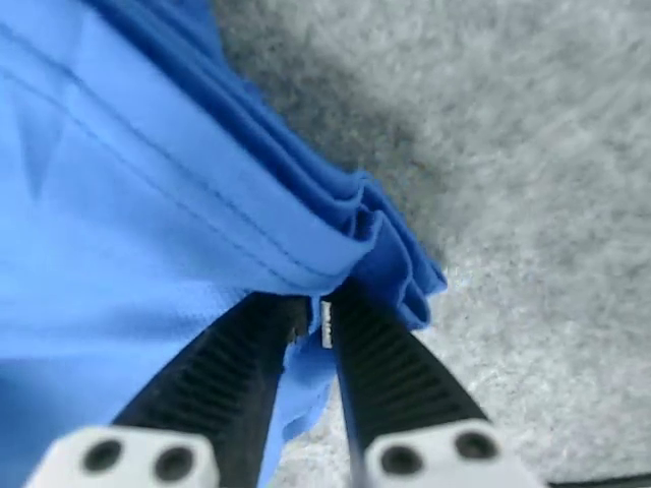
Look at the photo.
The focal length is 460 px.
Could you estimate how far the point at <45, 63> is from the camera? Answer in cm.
around 9 centimetres
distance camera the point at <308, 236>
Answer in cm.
around 11 centimetres
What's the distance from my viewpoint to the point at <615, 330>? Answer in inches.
around 5 inches
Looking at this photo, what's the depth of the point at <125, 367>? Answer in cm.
around 15 centimetres
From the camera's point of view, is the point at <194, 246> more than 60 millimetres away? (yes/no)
yes
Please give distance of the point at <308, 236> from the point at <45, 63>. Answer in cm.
around 6 centimetres
